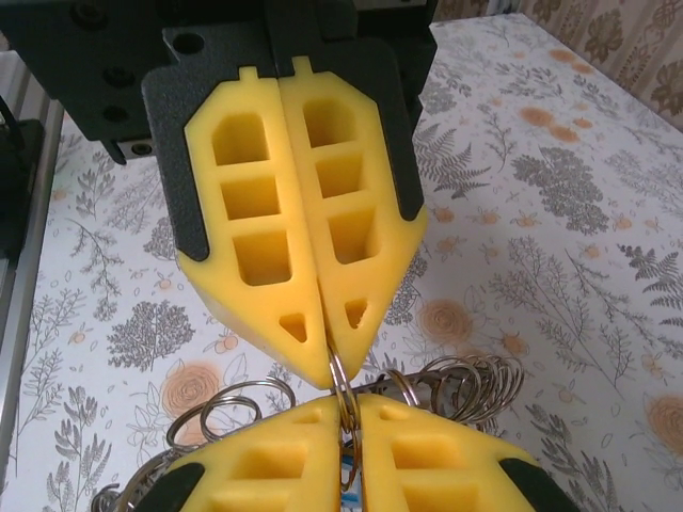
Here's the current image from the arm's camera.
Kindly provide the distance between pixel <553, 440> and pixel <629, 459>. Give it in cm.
About 4.8 centimeters.
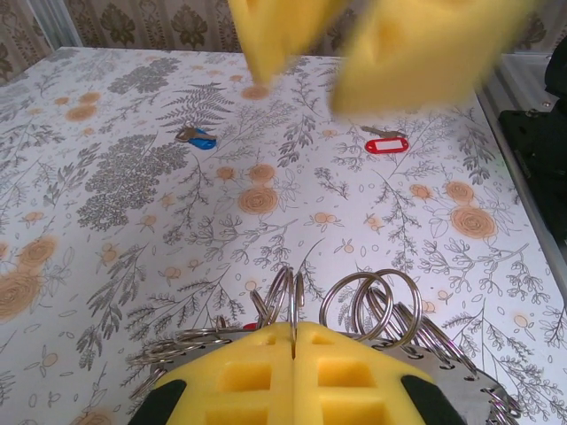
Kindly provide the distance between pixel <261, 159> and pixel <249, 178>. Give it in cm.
About 3.3 centimeters.
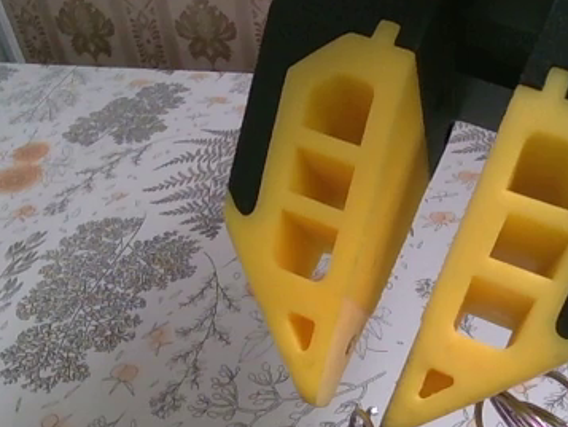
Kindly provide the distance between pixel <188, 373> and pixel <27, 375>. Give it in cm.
About 8.9 centimeters.
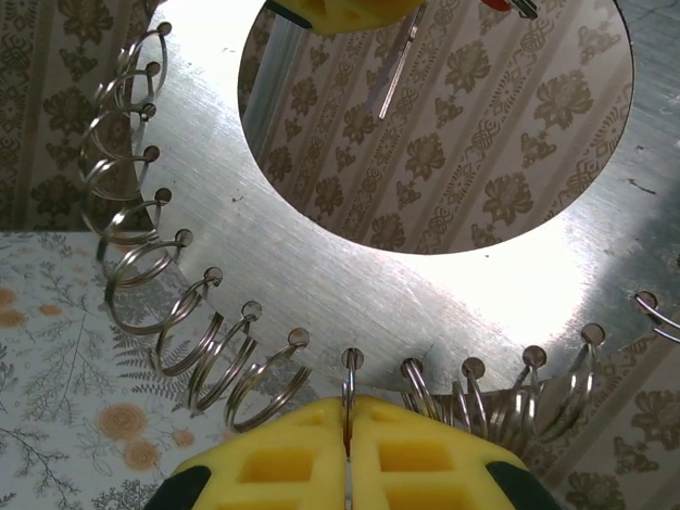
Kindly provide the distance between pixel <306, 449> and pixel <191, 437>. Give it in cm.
About 38.2 centimeters.
